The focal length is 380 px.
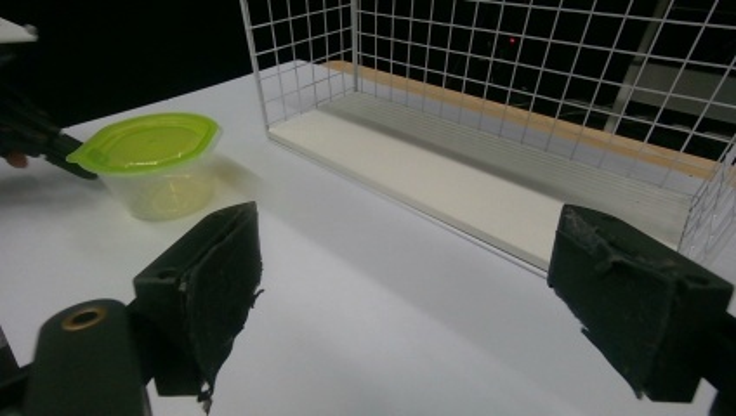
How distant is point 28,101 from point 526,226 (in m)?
0.44

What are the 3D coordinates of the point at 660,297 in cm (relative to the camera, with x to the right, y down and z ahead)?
(4.9, 1.5, 6.2)

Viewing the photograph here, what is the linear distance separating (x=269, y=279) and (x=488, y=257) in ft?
0.54

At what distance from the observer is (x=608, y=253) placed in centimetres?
7.4

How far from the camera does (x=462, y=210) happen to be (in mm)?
312

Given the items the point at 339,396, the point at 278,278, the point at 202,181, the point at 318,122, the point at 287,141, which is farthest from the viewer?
the point at 318,122

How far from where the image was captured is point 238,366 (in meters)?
0.22

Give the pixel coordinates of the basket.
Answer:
[523, 104]

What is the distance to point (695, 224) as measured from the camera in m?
0.29

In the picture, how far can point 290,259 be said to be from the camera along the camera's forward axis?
288 millimetres

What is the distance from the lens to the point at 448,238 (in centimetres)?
30.6

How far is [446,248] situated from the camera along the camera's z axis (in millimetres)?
296

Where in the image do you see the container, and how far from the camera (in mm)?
(158, 165), 282 mm

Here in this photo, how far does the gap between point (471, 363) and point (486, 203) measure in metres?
0.14

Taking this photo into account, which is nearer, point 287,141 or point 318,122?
point 287,141

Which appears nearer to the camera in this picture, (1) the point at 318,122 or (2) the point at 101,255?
(2) the point at 101,255

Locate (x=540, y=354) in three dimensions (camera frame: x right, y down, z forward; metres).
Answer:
(0.103, 0.088, 0.224)

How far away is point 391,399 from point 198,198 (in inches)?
9.23

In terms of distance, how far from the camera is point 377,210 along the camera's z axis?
335 mm
